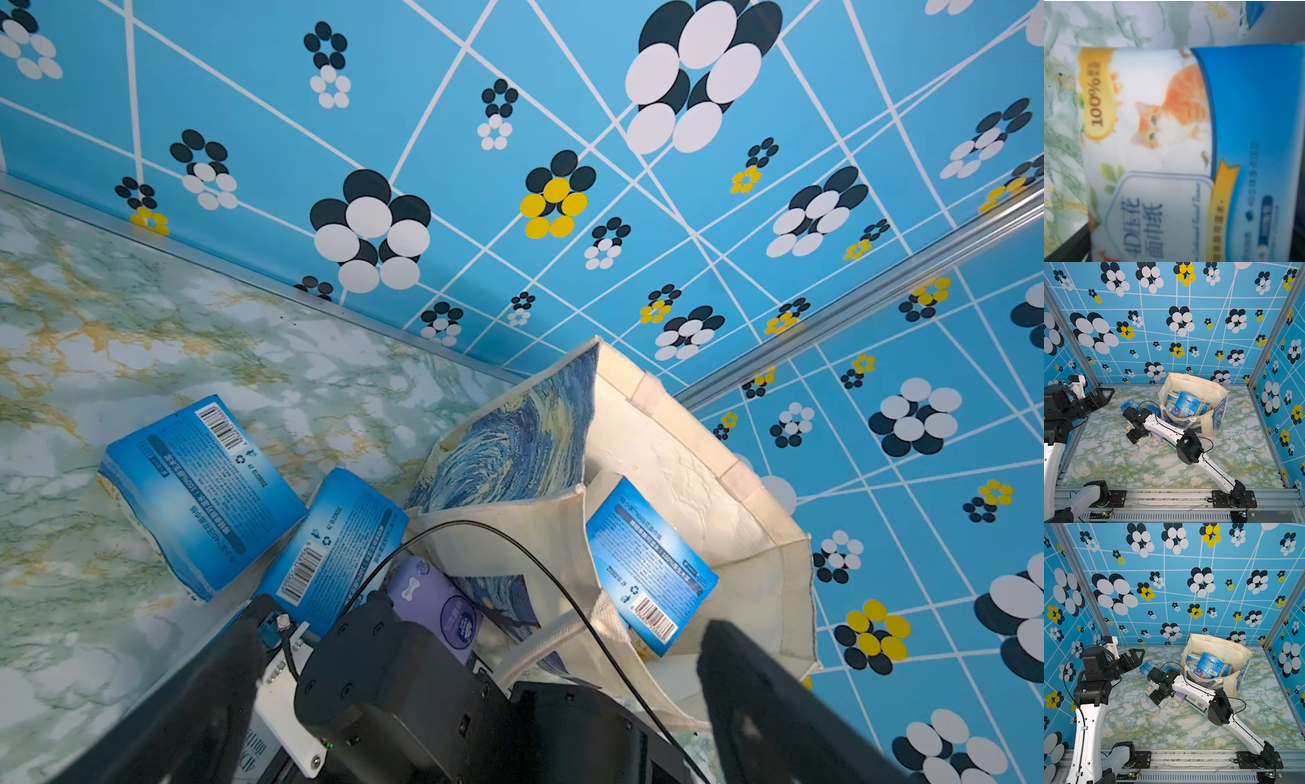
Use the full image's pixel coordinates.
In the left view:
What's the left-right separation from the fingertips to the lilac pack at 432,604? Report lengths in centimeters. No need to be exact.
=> Left: 4 centimeters
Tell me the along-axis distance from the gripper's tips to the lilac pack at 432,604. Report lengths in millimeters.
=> 252 millimeters
